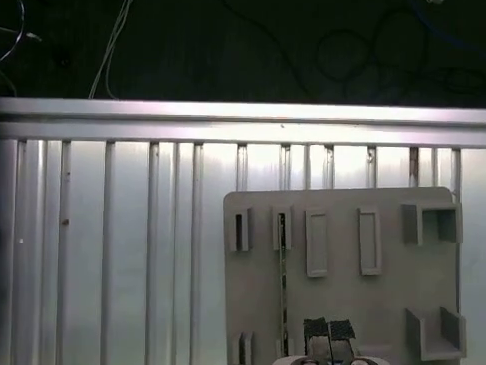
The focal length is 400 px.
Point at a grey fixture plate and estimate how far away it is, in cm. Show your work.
Pixel: (370, 253)
Opposite edges: (226, 282), (456, 278)
Size in the image = sqrt((456 - 226)^2 + (282 - 278)^2) = 230 px
Real size: about 20.8 cm
Depth = focal length * real size / size in the image = 400 * 20.8 / 230 = 36.2 cm
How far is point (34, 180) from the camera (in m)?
0.352
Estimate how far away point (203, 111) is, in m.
0.360
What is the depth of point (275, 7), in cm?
120.2
